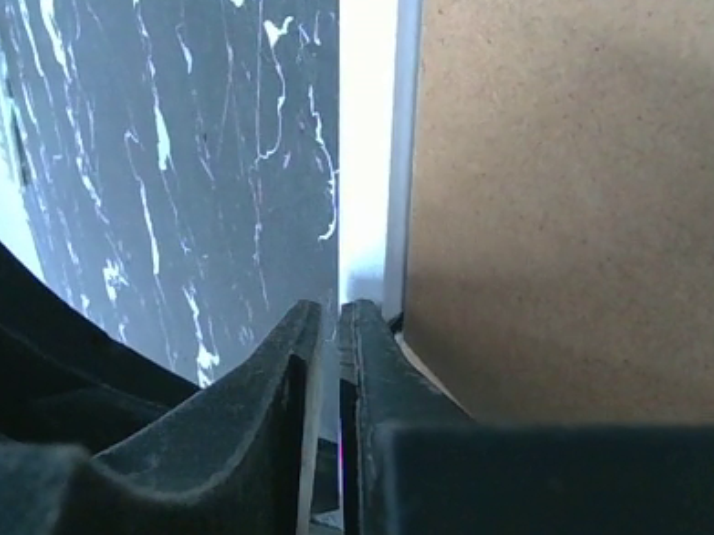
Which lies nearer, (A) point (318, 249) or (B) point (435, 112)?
(B) point (435, 112)

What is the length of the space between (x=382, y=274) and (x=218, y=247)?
12.8cm

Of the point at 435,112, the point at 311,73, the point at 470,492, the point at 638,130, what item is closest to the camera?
the point at 470,492

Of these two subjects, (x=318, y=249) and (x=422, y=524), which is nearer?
(x=422, y=524)

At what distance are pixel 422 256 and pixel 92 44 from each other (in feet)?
0.724

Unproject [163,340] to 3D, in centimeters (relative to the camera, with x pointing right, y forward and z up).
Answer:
(-9.3, 38.3, -3.5)

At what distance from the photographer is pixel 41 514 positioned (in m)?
0.037

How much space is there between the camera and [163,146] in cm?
27.6

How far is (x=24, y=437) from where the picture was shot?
0.602 ft

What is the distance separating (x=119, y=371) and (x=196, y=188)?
8.5 centimetres

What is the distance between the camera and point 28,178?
1.867 feet

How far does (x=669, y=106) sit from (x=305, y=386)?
0.064m

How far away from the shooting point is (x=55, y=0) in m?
0.336

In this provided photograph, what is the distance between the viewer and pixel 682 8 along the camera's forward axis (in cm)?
8.1

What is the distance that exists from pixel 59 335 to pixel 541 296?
122mm

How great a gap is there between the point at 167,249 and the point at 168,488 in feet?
0.856

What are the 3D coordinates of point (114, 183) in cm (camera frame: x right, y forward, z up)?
(-10.9, 35.6, 3.8)

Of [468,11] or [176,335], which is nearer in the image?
[468,11]

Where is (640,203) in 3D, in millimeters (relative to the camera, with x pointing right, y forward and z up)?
(35, 96, 8)

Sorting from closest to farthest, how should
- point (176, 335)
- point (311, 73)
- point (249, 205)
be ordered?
point (311, 73)
point (249, 205)
point (176, 335)

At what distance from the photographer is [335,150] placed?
17.3 centimetres

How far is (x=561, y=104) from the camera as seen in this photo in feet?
0.330

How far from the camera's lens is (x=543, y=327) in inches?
4.74
